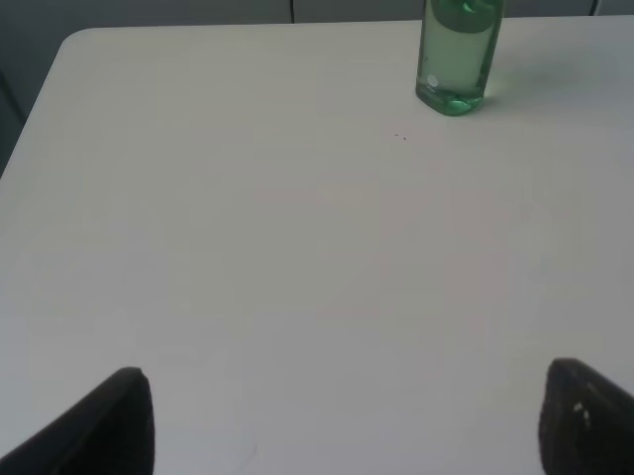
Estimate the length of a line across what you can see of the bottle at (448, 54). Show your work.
True size ≈ 6.4 cm
Edges: (420, 52), (492, 59)
Size in pixels = √((492 − 420)² + (59 − 52)²) = 72 px
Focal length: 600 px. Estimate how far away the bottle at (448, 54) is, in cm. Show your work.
Depth = focal length × true size ÷ size in pixels = 600 × 6.4 ÷ 72 = 53.3 cm
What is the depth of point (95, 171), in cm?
53.3
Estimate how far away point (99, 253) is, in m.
0.476
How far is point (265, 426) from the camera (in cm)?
38.6
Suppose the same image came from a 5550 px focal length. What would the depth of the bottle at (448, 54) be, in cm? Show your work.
Depth = focal length × true size ÷ size in pixels = 5550 × 6.4 ÷ 72 = 493.3 cm
